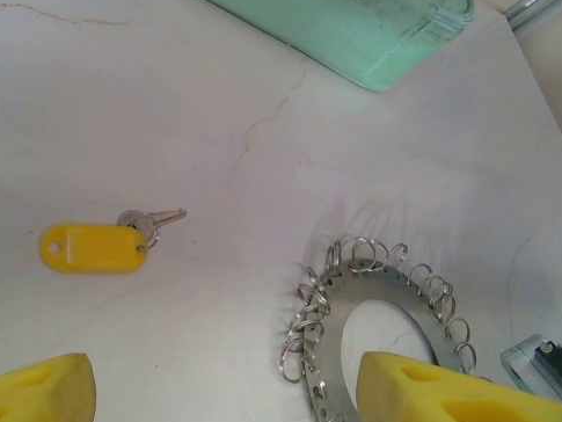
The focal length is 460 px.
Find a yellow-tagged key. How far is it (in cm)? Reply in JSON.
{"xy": [72, 248], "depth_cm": 20.1}
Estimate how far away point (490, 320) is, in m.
0.352
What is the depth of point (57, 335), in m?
0.187
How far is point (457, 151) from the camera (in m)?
0.438
